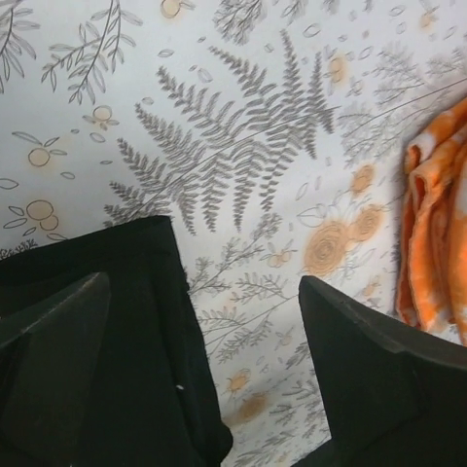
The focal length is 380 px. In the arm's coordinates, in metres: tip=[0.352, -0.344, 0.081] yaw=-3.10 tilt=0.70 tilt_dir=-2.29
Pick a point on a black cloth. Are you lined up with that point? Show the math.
Black cloth: at (154, 413)
Spot straight below the gripper: (152, 238)
Gap right in the image ≈ -0.008 m
Gap up in the image ≈ -0.106 m
Image right, in the arm's axes = (cos(yaw), sin(yaw)) = (cos(-3.10), sin(-3.10)) = (-0.999, -0.042)
Image up, in the arm's axes = (-sin(yaw), cos(yaw)) = (0.042, -0.999)
Move = gap right * image right + gap up * image up = -0.008 * (-0.999, -0.042) + (-0.106) * (0.042, -0.999) = (0.004, 0.106) m
New position = tip + move = (0.352, -0.344) + (0.004, 0.106) = (0.356, -0.238) m
Length of the move = sqrt(0.004^2 + 0.106^2) = 0.106 m
Lined up (within 0.02 m)? 0.106 >= 0.02, so no
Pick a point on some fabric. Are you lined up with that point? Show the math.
Fabric: at (256, 122)
Spot straight below the gripper: (152, 238)
Gap right in the image ≈ 0.068 m
Gap up in the image ≈ 0.051 m
Image right, in the arm's axes = (cos(yaw), sin(yaw)) = (cos(-3.10), sin(-3.10)) = (-0.999, -0.042)
Image up, in the arm's axes = (-sin(yaw), cos(yaw)) = (0.042, -0.999)
Move = gap right * image right + gap up * image up = 0.068 * (-0.999, -0.042) + 0.051 * (0.042, -0.999) = (-0.066, -0.054) m
New position = tip + move = (0.352, -0.344) + (-0.066, -0.054) = (0.286, -0.398) m
Length of the move = sqrt((-0.066)^2 + (-0.054)^2) = 0.085 m
Lined up (within 0.02 m)? 0.085 >= 0.02, so no
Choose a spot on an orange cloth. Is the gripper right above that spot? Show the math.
Orange cloth: at (452, 265)
Spot straight below the gripper: (152, 238)
Gap right in the image ≈ 0.235 m
Gap up in the image ≈ -0.059 m
Image right, in the arm's axes = (cos(yaw), sin(yaw)) = (cos(-3.10), sin(-3.10)) = (-0.999, -0.042)
Image up, in the arm's axes = (-sin(yaw), cos(yaw)) = (0.042, -0.999)
Move = gap right * image right + gap up * image up = 0.235 * (-0.999, -0.042) + (-0.059) * (0.042, -0.999) = (-0.237, 0.049) m
New position = tip + move = (0.352, -0.344) + (-0.237, 0.049) = (0.115, -0.295) m
Length of the move = sqrt((-0.237)^2 + 0.049^2) = 0.242 m
Lined up (within 0.02 m)? 0.242 >= 0.02, so no
